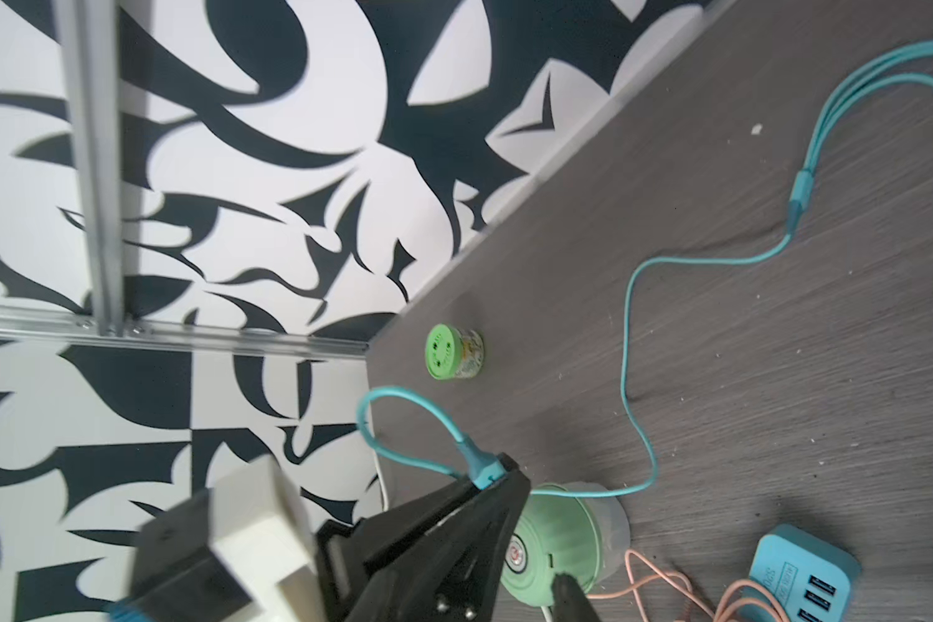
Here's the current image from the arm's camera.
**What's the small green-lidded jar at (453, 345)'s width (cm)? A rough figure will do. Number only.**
8

